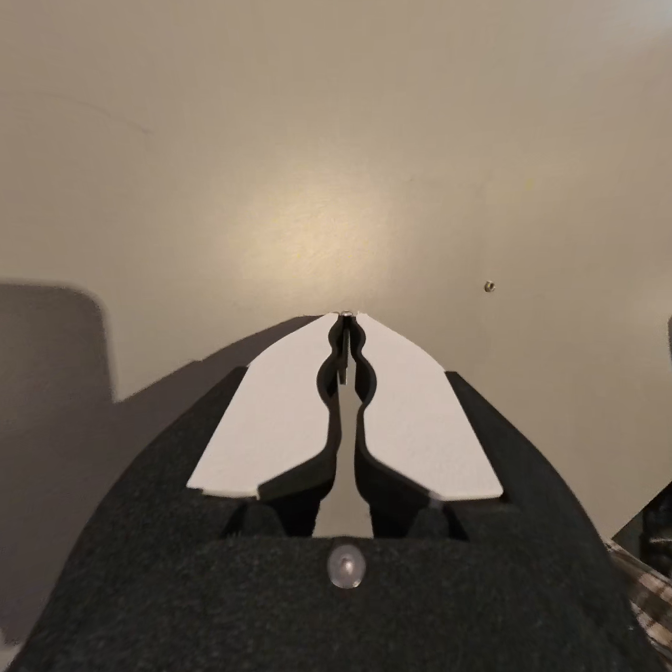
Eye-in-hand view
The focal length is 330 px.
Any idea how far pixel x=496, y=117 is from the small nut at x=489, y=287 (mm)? 87 mm.
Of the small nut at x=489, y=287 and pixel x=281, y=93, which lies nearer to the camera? Pixel x=281, y=93.
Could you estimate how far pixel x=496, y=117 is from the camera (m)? 0.167 m.
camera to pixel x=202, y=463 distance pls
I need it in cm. 6.9 cm.
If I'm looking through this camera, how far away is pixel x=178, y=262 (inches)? 4.9 in.
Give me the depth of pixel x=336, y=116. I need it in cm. 13.8 cm.
